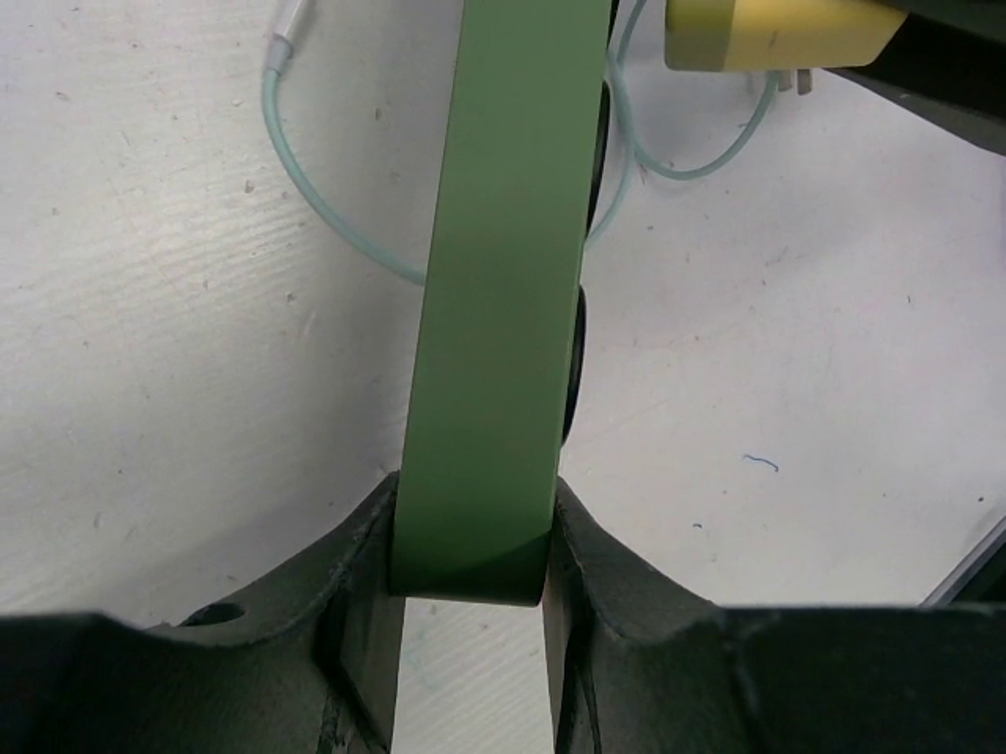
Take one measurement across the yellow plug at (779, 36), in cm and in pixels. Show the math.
Physical size ≈ 4.3 cm
Opposite edges: (665, 36), (893, 36)
Apparent size = 893 - 665 = 228 px
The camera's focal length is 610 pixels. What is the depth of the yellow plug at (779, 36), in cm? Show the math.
Distance = focal length · physical size / apparent size = 610 · 4.3 / 228 = 11.5 cm
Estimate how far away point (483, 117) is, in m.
0.114
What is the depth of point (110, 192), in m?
0.149
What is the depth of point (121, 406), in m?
0.152
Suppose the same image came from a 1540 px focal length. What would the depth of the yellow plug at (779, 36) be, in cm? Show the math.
Distance = focal length · physical size / apparent size = 1540 · 4.3 / 228 = 29.0 cm
